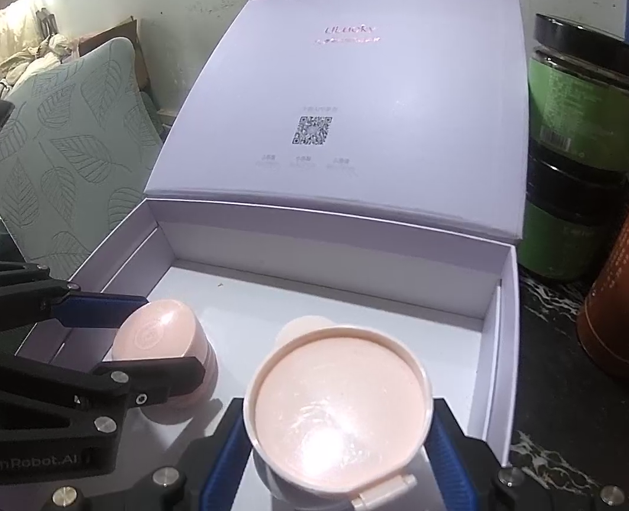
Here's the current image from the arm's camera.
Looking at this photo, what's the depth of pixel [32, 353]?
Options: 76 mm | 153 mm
153 mm

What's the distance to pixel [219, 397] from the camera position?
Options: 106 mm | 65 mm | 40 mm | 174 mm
174 mm

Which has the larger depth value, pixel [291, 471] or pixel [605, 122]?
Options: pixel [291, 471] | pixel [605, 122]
pixel [605, 122]

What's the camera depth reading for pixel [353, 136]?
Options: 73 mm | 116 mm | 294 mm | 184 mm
184 mm

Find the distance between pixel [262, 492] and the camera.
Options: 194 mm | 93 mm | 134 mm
134 mm

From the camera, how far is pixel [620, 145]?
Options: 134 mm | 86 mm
134 mm

